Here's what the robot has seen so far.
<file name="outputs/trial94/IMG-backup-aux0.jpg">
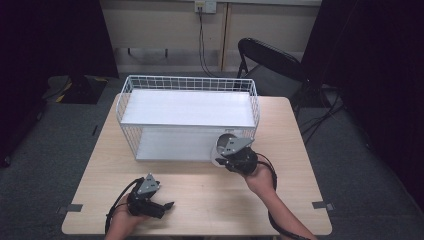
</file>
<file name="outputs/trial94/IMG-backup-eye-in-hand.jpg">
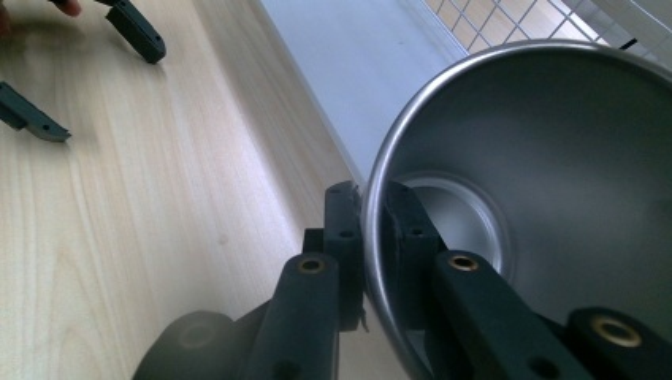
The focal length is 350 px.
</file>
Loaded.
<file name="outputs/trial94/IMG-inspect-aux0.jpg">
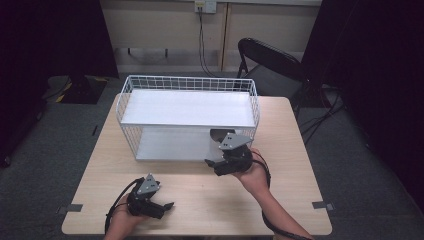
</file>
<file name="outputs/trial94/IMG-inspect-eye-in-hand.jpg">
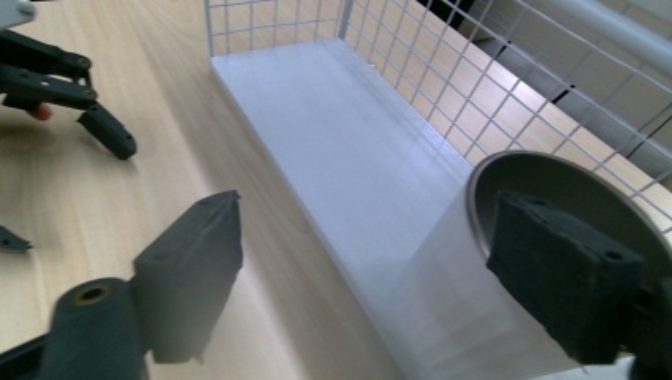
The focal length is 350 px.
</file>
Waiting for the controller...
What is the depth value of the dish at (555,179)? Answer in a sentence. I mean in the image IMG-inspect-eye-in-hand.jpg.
Seen from the camera, the dish at (555,179) lies at a depth of 17 cm.

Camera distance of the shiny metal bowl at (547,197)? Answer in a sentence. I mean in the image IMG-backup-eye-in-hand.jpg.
Seen from the camera, the shiny metal bowl at (547,197) lies at a depth of 16 cm.

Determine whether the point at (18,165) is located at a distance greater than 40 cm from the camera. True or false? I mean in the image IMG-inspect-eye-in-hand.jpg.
False

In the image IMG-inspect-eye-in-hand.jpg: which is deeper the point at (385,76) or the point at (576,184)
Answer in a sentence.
Given the point at (385,76) and the point at (576,184), the farther one from the lens is the point at (385,76).

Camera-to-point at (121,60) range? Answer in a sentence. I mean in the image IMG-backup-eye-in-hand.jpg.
The z-distance from the camera to the point at (121,60) is 25 cm.

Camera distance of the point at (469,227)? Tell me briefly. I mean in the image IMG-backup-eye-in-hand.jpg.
The depth at the point at (469,227) is 17 cm.

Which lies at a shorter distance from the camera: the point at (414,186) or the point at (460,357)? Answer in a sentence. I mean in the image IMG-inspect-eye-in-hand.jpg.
Looking at the point at (414,186) and the point at (460,357), what sits nearer the lens is the point at (460,357).

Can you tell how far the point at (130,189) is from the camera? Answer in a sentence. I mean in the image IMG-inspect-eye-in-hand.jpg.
Looking through the camera, the point at (130,189) is about 24 cm away.

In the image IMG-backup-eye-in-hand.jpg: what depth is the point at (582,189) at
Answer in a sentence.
The point at (582,189) appears at a camera distance of 14 cm.

